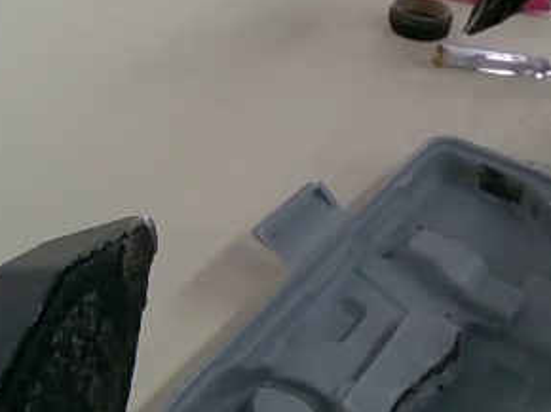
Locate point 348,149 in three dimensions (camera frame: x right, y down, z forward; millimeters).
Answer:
(36, -28, 359)

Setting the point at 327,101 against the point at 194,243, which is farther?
the point at 327,101

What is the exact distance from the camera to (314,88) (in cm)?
40.5

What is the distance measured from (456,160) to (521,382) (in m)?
0.122

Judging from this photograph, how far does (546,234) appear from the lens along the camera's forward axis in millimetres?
301

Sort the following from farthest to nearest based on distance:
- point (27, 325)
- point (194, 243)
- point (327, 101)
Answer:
point (327, 101), point (194, 243), point (27, 325)

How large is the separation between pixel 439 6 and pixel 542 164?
0.527 feet

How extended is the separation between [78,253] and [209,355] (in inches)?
6.52

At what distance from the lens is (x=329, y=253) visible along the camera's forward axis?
28.5cm

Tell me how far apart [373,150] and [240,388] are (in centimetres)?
15.8

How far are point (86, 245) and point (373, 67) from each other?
0.355 meters

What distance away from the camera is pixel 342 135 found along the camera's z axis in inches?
14.50

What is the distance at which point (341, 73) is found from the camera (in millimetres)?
418

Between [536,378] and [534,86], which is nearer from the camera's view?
[536,378]

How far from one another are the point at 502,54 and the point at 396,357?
24.1 centimetres

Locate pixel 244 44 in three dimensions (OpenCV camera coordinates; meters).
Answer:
(-0.018, -0.096, 0.445)

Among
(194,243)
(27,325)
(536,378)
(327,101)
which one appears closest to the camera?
(27,325)

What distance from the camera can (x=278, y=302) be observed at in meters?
0.264

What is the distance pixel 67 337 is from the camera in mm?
74

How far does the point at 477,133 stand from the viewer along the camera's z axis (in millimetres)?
369

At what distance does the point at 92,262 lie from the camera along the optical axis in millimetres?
83

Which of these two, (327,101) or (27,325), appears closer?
(27,325)

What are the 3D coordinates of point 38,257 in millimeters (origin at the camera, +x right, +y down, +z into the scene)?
(-25, 5, 83)
